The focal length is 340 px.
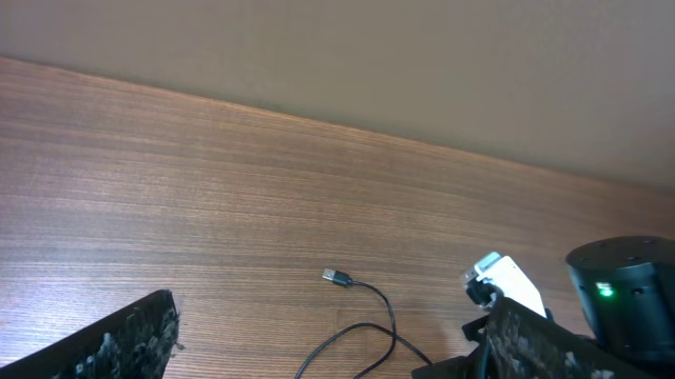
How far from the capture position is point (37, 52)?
44.2 centimetres

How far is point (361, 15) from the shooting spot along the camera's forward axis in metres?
0.403

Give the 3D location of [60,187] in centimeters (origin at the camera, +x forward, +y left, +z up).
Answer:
(37.4, 30.7, 0.3)

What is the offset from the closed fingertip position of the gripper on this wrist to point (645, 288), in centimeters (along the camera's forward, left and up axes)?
(9.8, -17.7, -2.3)

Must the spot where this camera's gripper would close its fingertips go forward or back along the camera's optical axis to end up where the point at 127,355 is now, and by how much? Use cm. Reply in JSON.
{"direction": "back", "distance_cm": 2.1}

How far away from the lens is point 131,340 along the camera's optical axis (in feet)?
0.244

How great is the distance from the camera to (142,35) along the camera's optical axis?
42.5cm

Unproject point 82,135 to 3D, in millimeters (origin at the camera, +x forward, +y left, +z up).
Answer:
(413, 312, 67)

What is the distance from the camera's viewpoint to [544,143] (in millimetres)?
593

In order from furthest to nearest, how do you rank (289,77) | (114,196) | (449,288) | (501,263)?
(289,77)
(449,288)
(114,196)
(501,263)

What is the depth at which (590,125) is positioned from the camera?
0.556 meters

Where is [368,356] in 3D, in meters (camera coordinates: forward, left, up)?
(0.370, -0.033, -0.181)

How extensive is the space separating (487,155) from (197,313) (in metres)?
0.527

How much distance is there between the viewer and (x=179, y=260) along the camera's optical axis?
1.208 feet

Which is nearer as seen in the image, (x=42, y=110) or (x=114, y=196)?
(x=114, y=196)

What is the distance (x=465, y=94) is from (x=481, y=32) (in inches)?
3.90

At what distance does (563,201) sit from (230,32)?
23.48 inches

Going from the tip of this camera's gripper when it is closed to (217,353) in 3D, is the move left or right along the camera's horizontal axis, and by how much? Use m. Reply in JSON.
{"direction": "left", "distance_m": 0.117}

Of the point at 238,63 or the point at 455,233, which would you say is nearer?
the point at 238,63

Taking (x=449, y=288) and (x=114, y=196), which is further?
(x=449, y=288)

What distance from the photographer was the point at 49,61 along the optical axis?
0.454 metres

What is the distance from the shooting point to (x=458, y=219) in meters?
0.505

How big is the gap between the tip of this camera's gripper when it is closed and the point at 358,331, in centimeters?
31.3

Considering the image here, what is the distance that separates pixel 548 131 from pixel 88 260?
2.196 feet

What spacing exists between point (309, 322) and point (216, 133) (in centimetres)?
27.8

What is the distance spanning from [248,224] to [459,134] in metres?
0.377

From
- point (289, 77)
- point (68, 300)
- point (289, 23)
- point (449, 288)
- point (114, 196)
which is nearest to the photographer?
point (68, 300)
